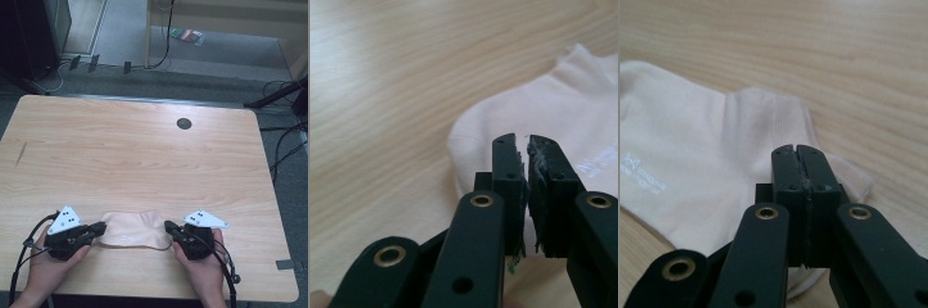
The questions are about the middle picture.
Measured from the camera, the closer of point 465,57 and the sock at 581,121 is the sock at 581,121.
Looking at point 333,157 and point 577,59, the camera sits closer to point 333,157.
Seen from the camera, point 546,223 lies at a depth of 0.078 meters.
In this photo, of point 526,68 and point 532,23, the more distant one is point 532,23.
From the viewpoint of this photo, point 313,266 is 0.113 meters away.
